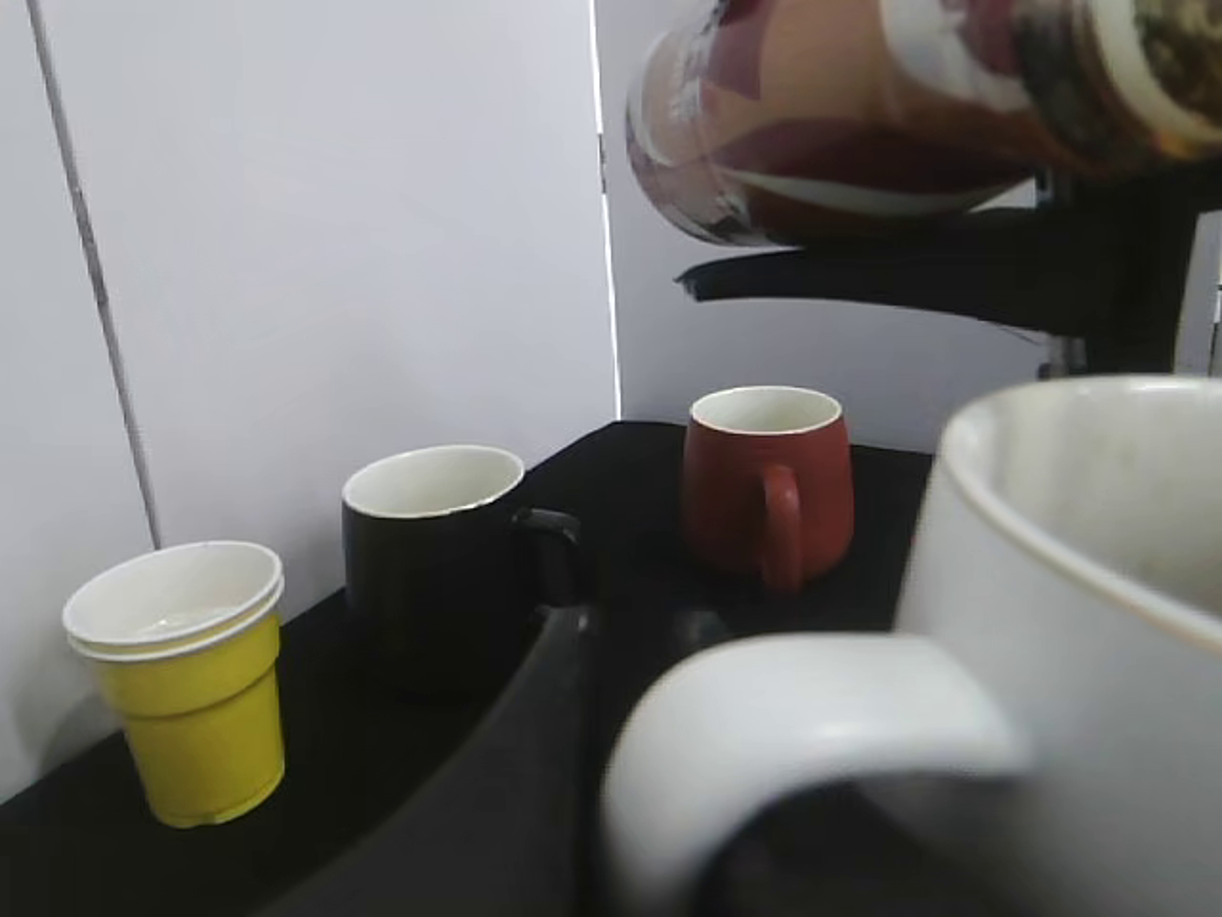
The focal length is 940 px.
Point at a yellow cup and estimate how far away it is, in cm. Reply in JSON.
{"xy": [182, 679], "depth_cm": 32.4}
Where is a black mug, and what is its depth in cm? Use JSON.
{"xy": [442, 564], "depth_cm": 39.8}
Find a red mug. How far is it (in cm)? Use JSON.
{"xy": [768, 480], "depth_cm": 47.2}
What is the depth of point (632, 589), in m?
0.501
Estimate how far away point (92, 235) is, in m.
0.380
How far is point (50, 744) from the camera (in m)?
0.381
